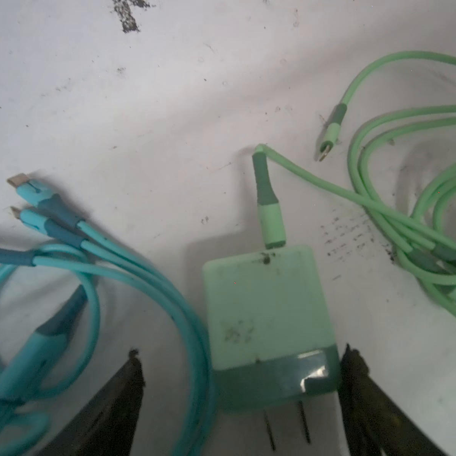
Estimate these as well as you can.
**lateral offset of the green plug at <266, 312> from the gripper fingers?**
0.4 inches right.

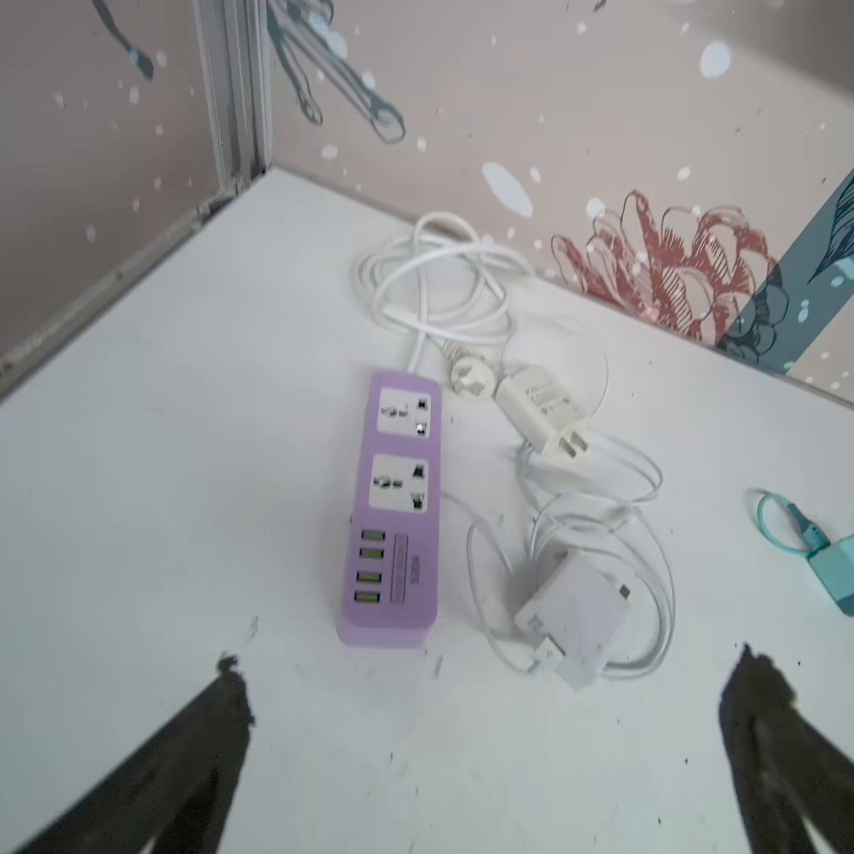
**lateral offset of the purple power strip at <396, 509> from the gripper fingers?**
1.8 inches left.

